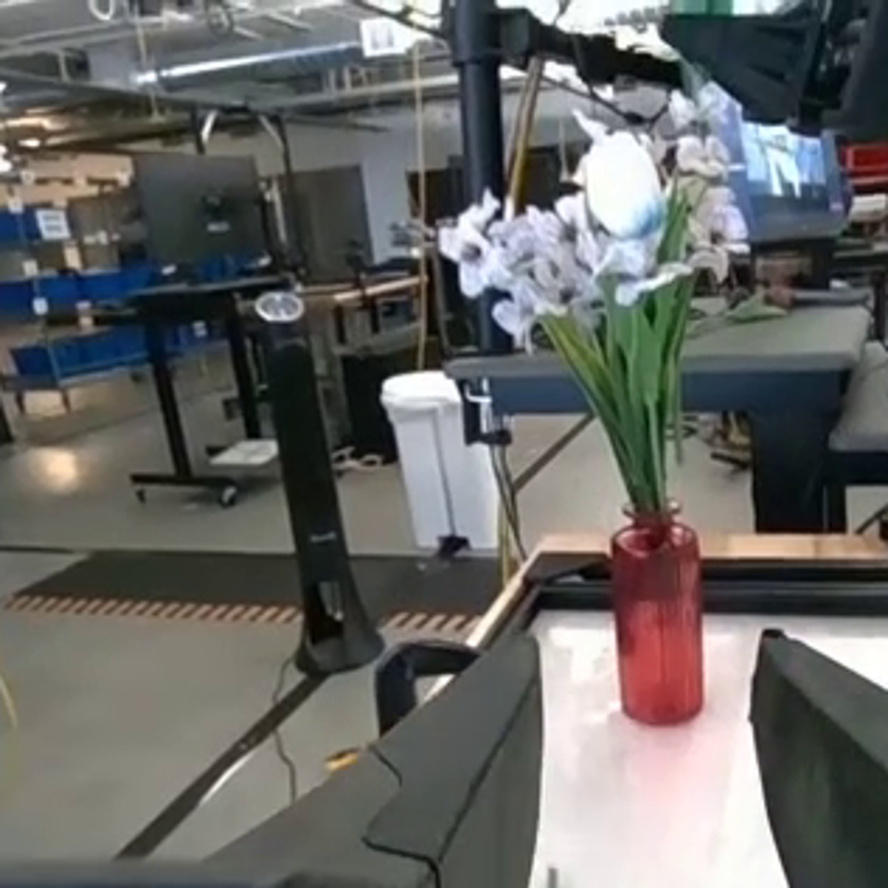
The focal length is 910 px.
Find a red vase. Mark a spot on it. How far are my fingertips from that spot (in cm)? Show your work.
Where the fingertips would meet: pixel (651, 673), depth ≈ 11.0 cm
Red vase: pixel (656, 552), depth ≈ 52.0 cm
Forward = object depth − fingertip depth = 52.0 − 11.0 = 41.0 cm
Right of the fingertips ≈ 4.0 cm
Down from the fingertips ≈ 0.2 cm
Distance = √(forward² + right² + down²) = √(41.0² + 4.0² + 0.2²) = 41.2 cm
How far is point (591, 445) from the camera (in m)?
4.30
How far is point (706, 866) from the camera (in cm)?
42.6
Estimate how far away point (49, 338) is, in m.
5.42
